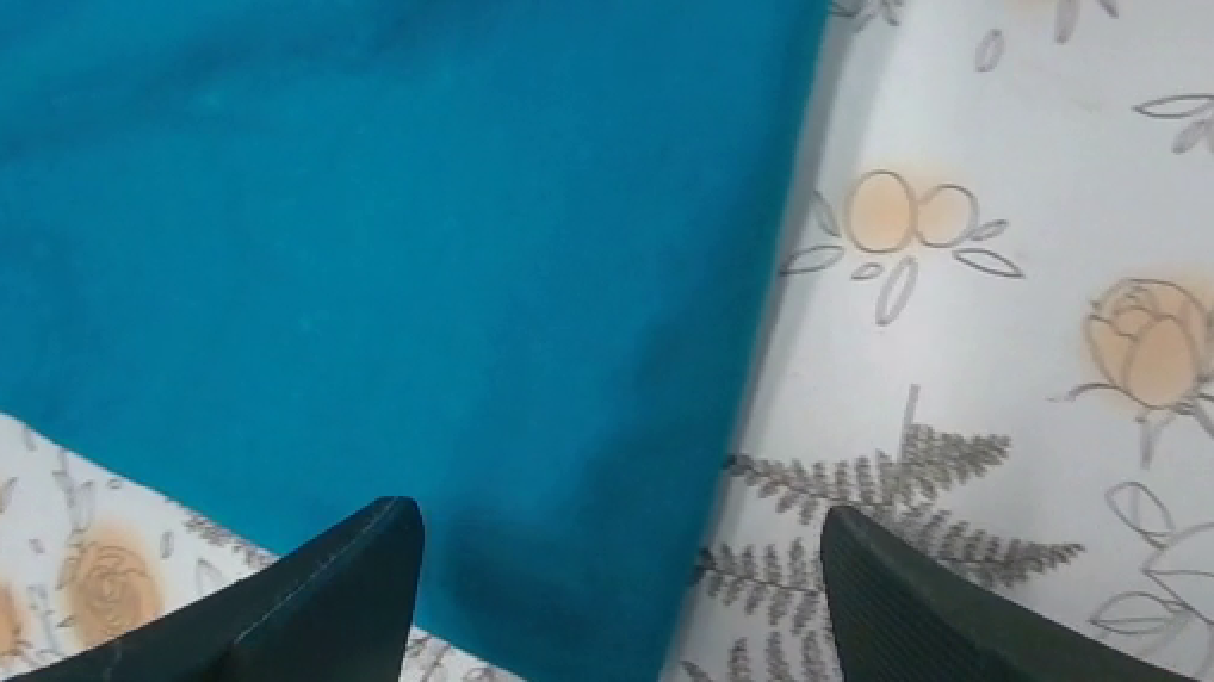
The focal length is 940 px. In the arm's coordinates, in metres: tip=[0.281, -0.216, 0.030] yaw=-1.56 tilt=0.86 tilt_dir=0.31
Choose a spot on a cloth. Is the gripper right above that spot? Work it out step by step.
Cloth: pixel (342, 168)
Spot straight below the gripper: (632, 513)
Offset right in the picture: about -0.051 m
Offset up in the picture: about 0.060 m
Picture right, in the arm's axes = (cos(yaw), sin(yaw)) = (cos(-1.56), sin(-1.56)) = (0.011, -1.000)
Picture up, in the arm's axes = (-sin(yaw), cos(yaw)) = (1.000, 0.011)
Move = offset right * picture right + offset up * picture up = -0.051 * (0.011, -1.000) + 0.060 * (1.000, 0.011) = (0.059, 0.052) m
New position = tip + move = (0.281, -0.216) + (0.059, 0.052) = (0.340, -0.164) m
Length of the move = sqrt(0.059^2 + 0.052^2) = 0.079 m
Lined up (within 0.02 m)? 0.079 >= 0.02, so no
